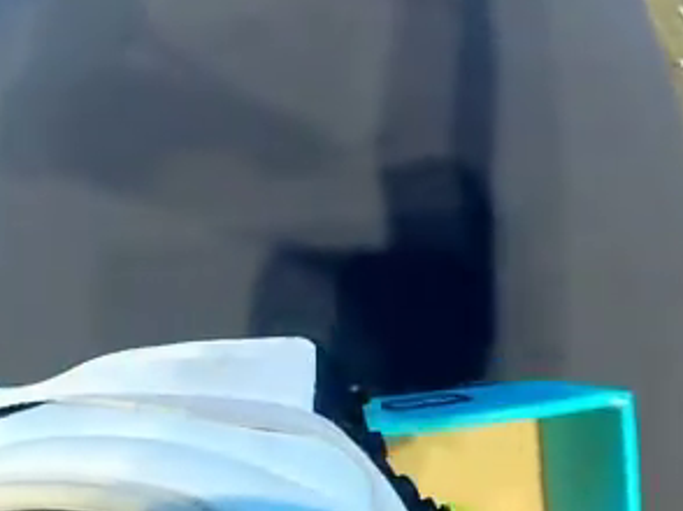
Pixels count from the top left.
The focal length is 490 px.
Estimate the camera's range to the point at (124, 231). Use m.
about 0.404 metres
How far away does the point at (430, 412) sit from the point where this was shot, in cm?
about 25.7 centimetres
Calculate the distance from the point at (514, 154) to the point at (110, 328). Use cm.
about 38.4 centimetres
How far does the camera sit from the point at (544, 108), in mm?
about 428 millimetres
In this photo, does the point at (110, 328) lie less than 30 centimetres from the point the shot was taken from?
nope
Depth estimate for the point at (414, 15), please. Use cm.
about 45.0 centimetres
